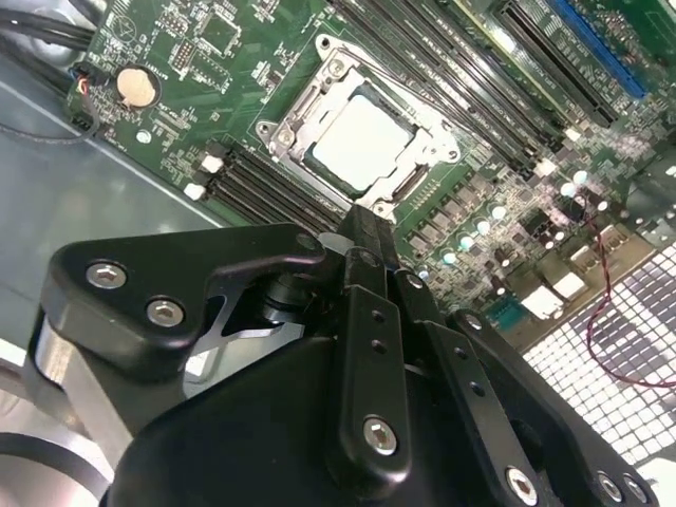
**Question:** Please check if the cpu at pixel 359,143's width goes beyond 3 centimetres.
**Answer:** Yep

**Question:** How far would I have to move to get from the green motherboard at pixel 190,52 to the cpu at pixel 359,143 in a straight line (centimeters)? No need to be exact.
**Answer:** 10 centimetres

